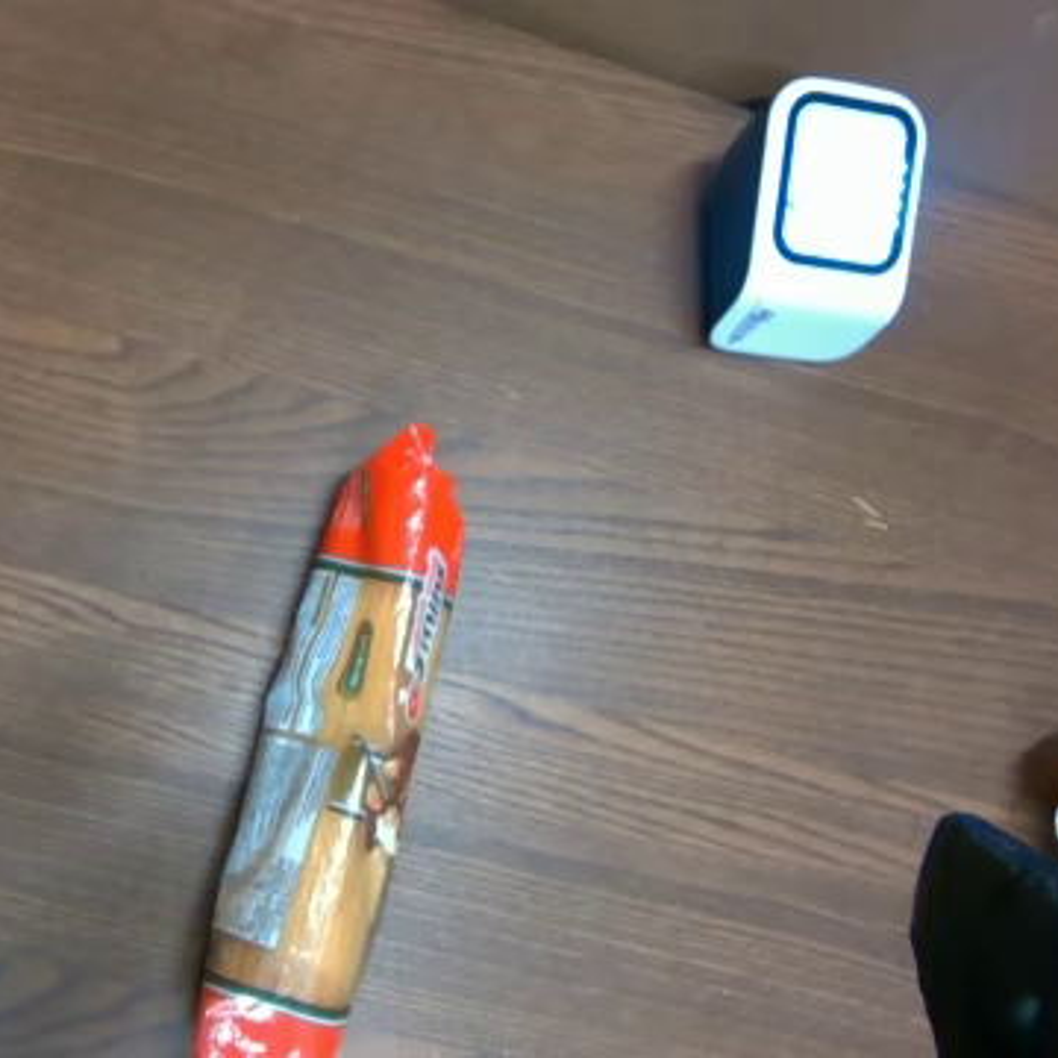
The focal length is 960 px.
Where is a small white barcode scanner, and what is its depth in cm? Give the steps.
Location: (815, 195)
Edge pixels: (794, 357), (829, 79)
Apparent span = √((829 - 794)² + (357 - 79)²) = 280 px
Real span ≈ 13.8 cm
Depth = focal length · real span / apparent span = 960 · 13.8 / 280 = 47.3 cm
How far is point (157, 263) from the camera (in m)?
0.48
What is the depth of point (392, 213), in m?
0.51
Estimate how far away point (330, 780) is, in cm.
39.2
